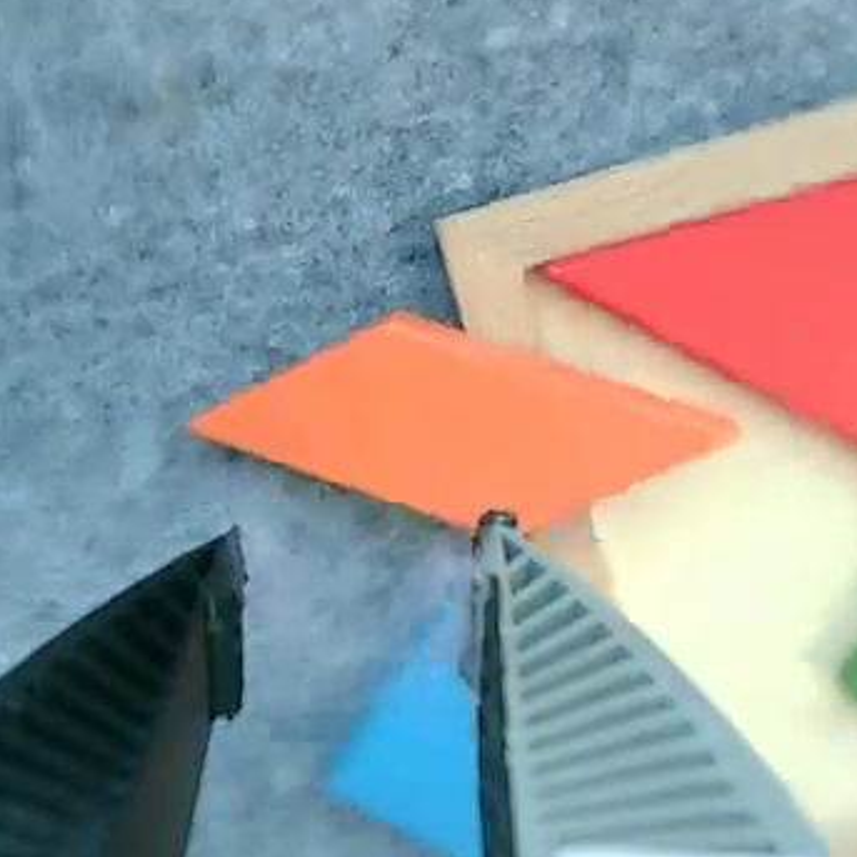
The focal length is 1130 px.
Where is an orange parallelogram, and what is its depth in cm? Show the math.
Position in the image: (458, 423)
Edges: (434, 515), (491, 344)
Size in the image = sqrt((491 - 434)^2 + (515 - 344)^2) = 180 px
True size ≈ 2.6 cm
Distance = focal length * true size / size in the image = 1130 * 2.6 / 180 = 16.3 cm
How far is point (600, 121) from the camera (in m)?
0.155
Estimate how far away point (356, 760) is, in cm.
16.8
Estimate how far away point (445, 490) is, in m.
0.156
